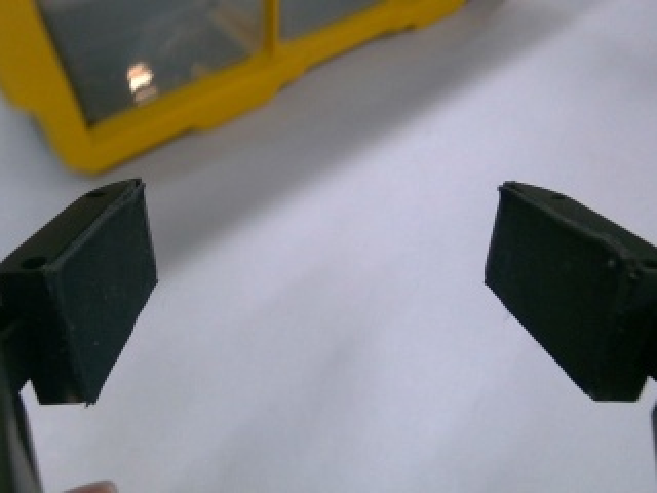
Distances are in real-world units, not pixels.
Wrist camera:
(1) Judging from the image, how far is the spot at 481,407 from the spot at 458,422?
Solution: 12 mm
(2) Distance from the spot at 540,368 to the spot at 113,418?
Solution: 178 mm
(3) Is the spot at 540,368 more distant from the camera than 90 mm?
Solution: yes
(4) From the camera, how far is the spot at 25,222?
Solution: 209 mm
(5) Give me the depth of the spot at 113,418.
Solution: 165 mm
(6) Relative to the camera, is the spot at 481,407 nearer than the spot at 179,175?
Solution: yes
(7) How far is the spot at 458,422 from me, looking through this camera?
Solution: 182 mm
